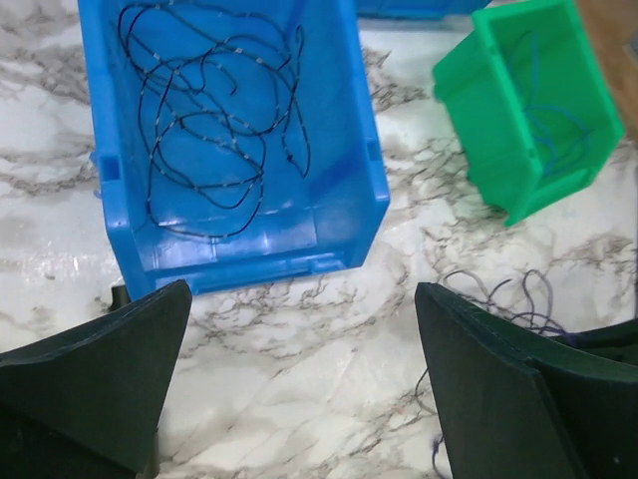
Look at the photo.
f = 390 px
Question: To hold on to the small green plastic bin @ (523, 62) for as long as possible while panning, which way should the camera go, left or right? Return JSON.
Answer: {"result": "right"}

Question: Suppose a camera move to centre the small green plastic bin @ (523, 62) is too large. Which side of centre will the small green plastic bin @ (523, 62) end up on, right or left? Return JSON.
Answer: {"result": "left"}

